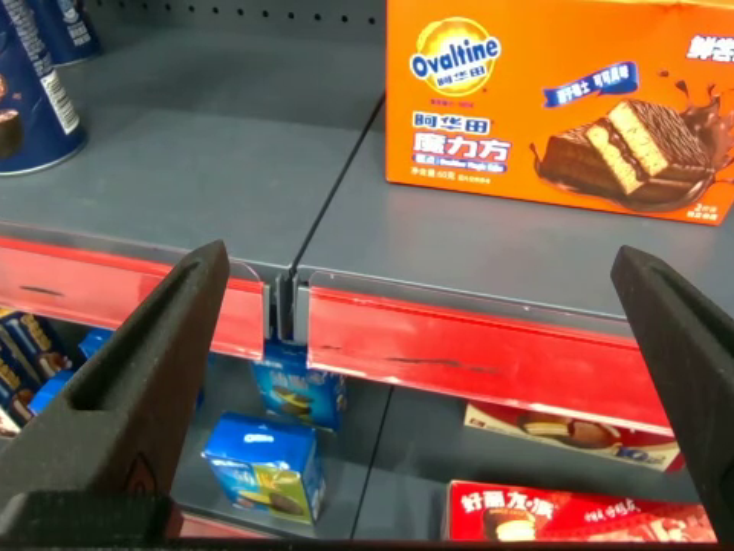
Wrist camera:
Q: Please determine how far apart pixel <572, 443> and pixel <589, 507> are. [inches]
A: Roughly 5.8 inches in a straight line.
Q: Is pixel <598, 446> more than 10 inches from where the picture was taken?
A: Yes.
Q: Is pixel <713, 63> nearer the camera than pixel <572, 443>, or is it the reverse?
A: It's pixel <713, 63>.
